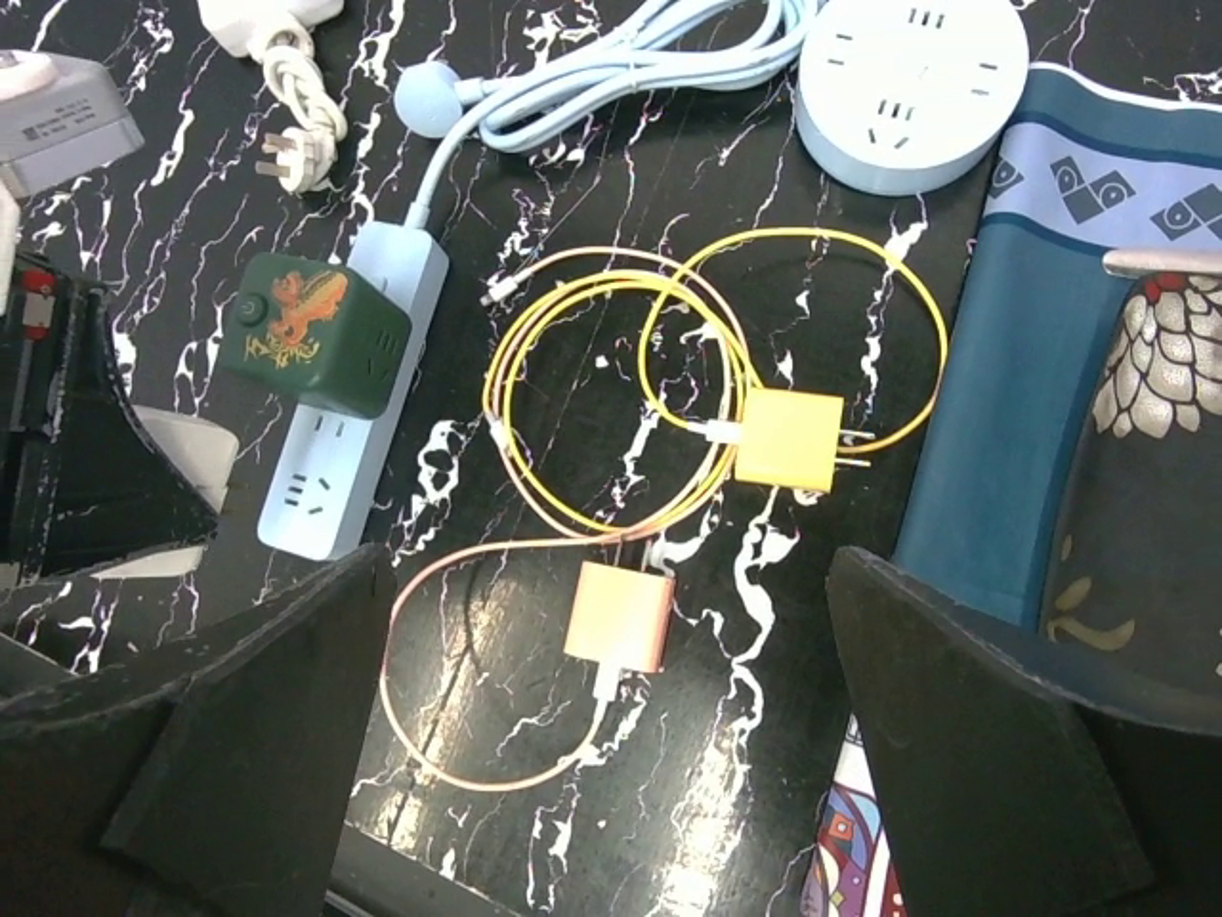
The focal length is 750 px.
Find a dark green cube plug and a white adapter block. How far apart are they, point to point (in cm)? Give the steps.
Dark green cube plug: at (316, 335), depth ≈ 31.3 cm
White adapter block: at (909, 85), depth ≈ 33.8 cm
Gap in the image plane ≈ 28.6 cm
Depth gap = 33.8 − 31.3 = 2.5 cm
Distance = √(gap in the image plane² + depth gap²) = √(28.6² + 2.5²) = 28.7 cm
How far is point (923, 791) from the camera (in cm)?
10.3
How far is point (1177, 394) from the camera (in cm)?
31.0
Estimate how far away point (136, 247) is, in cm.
44.8
